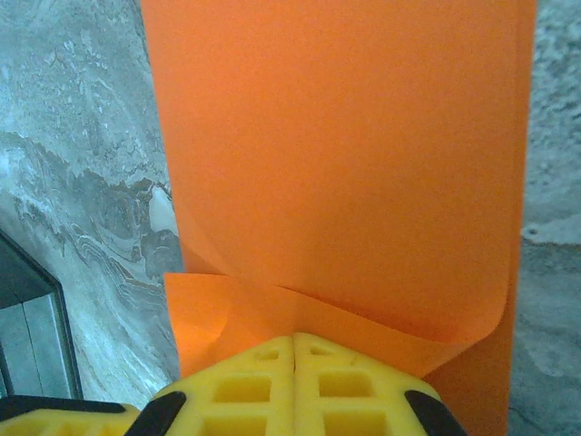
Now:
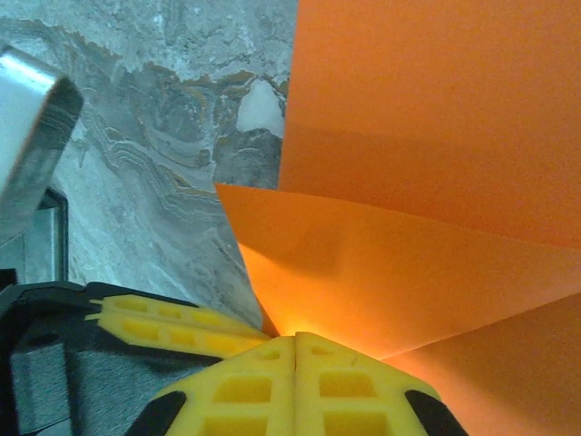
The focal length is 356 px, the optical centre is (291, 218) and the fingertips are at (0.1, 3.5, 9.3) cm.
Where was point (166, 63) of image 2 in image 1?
[97, 170]
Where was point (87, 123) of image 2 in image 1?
[60, 219]
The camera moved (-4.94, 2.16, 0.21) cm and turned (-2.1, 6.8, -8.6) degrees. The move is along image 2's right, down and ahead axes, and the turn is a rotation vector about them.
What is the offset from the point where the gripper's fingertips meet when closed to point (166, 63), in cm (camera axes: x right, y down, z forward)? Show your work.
In image 1: (97, 170)
Lens distortion: small
Corrected for the turn = (97, 170) rotated by (2.1, -6.8, 8.6) degrees = (48, 118)
Disparity in x = 48 − 166 = -118 px
Pixels from centre = 48 − 291 = -243 px
Depth = (focal length × move right − pixels from centre × move ahead) / disparity = (356 × (-4.94) − (-243) × 0.21) / (-118) = (-1758.64 − (-51.03)) / (-118) = -1707.61 / (-118) = 14.5 cm
Right of the camera = (x − centre x) × depth / focal length = (166 − 291) × 14.5 / 356 = -5.1 cm
Down from the camera = (y − centre y) × depth / focal length = (63 − 218) × 14.5 / 356 = -6.3 cm
Offset = (right, down, depth) − fingertips = (-5.1, -6.3, 14.5) − (0.1, 3.5, 9.3) = (-5.2, -9.8, 5.2) cm
Is that point where the fingertips would close? no
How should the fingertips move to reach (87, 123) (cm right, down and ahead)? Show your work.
In image 1: (60, 219)
Lens distortion: small
Corrected for the turn = (60, 219) rotated by (2.1, -6.8, 8.6) degrees = (-2, 164)
Disparity in x = -2 − 87 = -89 px
Pixels from centre = -2 − 291 = -293 px
Depth = (focal length × move right − pixels from centre × move ahead) / disparity = (356 × (-4.94) − (-293) × 0.21) / (-89) = (-1758.64 − (-61.53)) / (-89) = -1697.11 / (-89) = 19.1 cm
Right of the camera ≈ -11.1 cm
Down from the camera ≈ -5.1 cm
Offset = (right, down, depth) − fingertips = (-11.1, -5.1, 19.1) − (0.1, 3.5, 9.3) = (-11.2, -8.6, 9.8) cm
Is that point where the fingertips would close? no
